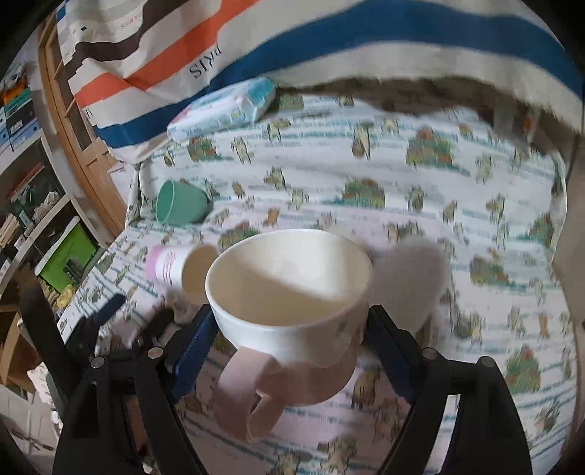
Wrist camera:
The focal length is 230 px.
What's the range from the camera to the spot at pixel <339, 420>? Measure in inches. Maybe 6.3 in.
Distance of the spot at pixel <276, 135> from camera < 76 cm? yes
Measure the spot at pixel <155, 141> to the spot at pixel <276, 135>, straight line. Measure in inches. About 12.2 in.
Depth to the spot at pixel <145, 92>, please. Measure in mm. Estimated at 320 mm.
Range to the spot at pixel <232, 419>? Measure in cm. 6.6 cm, roughly.
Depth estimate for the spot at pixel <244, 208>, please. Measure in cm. Estimated at 41.2 cm.
